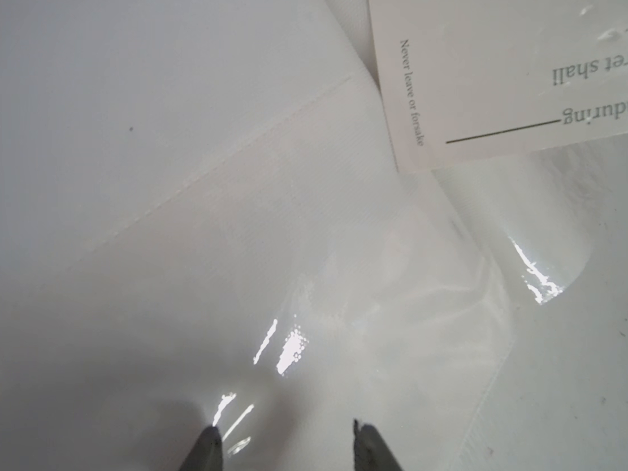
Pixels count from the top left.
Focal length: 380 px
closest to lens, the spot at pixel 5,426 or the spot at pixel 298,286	The spot at pixel 5,426
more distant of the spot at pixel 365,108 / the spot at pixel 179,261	The spot at pixel 365,108
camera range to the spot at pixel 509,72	6.1 in
